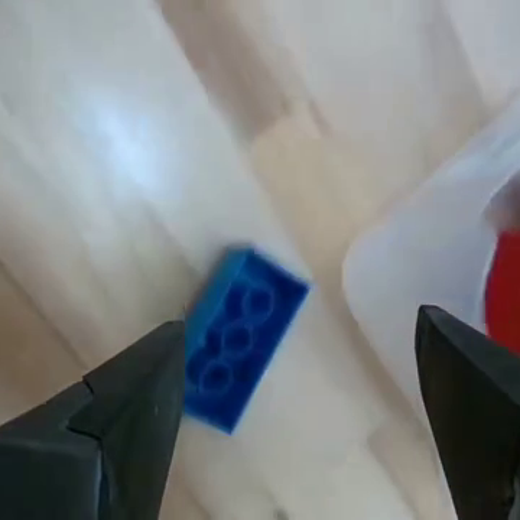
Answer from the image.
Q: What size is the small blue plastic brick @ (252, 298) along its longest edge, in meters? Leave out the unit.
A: 0.066
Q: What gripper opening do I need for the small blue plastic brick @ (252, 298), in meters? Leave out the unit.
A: 0.036
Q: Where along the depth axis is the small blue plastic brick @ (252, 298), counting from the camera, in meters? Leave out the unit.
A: 0.182
